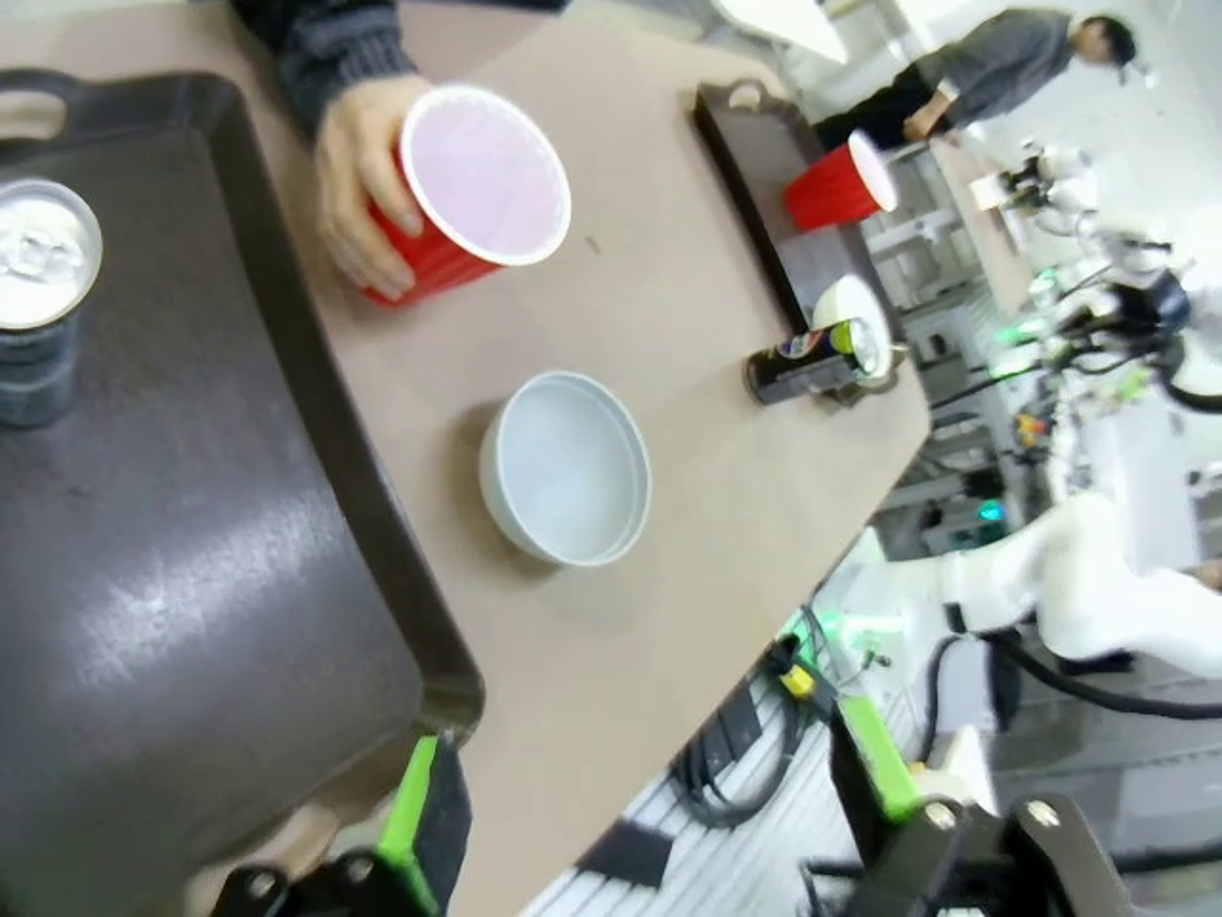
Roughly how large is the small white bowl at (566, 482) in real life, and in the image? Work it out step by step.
Actual size ≈ 11.4 cm
Edges: (503, 408), (635, 541)
Size in the image = sqrt((635 - 503)^2 + (541 - 408)^2) = 187 px
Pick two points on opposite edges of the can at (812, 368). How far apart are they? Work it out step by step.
Actual size ≈ 5.5 cm
Edges: (798, 335), (823, 393)
Size in the image = sqrt((823 - 798)^2 + (393 - 335)^2) = 63 px
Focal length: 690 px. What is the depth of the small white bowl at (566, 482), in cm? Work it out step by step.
Distance = focal length * actual size / size in the image = 690 * 11.4 / 187 = 42.1 cm
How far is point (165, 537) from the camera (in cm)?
27.6
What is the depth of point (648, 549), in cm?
49.5
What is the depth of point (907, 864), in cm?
7.5
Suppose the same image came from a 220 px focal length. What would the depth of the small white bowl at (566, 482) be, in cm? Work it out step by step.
Distance = focal length * actual size / size in the image = 220 * 11.4 / 187 = 13.4 cm
